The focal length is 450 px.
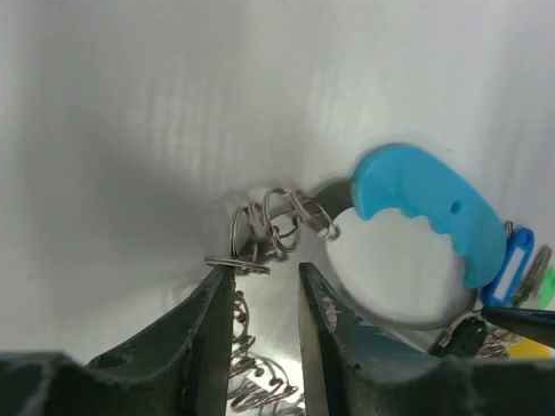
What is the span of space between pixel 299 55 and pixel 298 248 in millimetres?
69

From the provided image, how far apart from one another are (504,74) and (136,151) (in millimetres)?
162

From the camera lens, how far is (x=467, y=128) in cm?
19.6

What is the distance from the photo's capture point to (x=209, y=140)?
139 mm

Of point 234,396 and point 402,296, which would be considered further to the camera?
point 402,296

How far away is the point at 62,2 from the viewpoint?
10.9 centimetres

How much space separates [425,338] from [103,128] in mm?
186

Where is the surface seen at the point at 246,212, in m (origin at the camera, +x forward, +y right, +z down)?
(0.153, -0.011, 0.001)

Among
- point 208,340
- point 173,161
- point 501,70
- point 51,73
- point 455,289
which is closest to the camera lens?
point 208,340

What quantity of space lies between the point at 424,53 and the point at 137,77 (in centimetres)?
10.8

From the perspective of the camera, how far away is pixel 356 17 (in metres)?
0.152

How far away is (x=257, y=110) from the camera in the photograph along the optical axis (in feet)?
0.472

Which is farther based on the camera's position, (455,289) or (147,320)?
(455,289)

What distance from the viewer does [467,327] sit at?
0.234 meters

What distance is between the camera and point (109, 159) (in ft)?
0.413

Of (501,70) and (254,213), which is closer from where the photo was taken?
(254,213)

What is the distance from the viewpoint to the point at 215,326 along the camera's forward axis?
9.6 centimetres

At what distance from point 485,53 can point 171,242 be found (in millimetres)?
150

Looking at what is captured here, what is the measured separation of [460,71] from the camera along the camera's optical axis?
0.183 m

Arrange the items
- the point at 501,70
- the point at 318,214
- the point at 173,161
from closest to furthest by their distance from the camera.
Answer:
the point at 173,161
the point at 318,214
the point at 501,70

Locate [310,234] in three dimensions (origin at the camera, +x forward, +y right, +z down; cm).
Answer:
(16.9, 1.2, 1.0)

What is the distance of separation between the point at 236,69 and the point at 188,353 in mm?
90

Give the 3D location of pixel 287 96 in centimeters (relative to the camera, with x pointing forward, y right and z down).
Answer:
(14.8, 0.3, -3.7)
